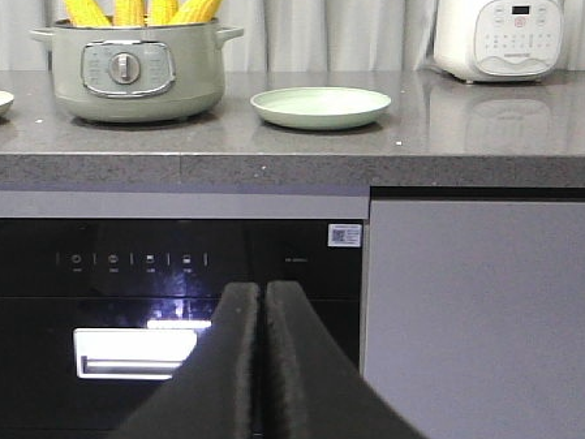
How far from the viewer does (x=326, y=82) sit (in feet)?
3.94

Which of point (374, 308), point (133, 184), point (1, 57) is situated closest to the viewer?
point (133, 184)

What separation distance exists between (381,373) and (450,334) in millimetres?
104

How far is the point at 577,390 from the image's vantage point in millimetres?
879

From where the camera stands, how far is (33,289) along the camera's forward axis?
843mm

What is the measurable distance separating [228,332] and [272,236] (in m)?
0.71

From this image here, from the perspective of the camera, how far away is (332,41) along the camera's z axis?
1336 mm

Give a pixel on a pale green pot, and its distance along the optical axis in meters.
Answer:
[136,70], 0.815 meters

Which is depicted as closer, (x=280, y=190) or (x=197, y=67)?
(x=280, y=190)

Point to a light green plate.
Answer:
(322, 107)

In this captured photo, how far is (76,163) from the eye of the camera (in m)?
0.76

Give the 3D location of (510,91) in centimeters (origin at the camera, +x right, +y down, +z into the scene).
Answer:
(36.9, -21.8, 110.5)

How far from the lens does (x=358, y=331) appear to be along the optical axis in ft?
2.82

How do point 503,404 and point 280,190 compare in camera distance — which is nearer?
point 280,190

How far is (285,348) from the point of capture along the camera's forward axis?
0.09 meters

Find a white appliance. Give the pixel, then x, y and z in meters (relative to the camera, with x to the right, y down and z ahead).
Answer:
(499, 20), at (0.353, -0.341, 1.102)

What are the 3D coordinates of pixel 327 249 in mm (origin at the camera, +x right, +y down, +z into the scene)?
(44, 38, 817)

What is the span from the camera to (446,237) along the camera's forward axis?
80.2 centimetres

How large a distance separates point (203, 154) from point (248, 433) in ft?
2.28

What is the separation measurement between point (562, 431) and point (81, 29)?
82.7cm
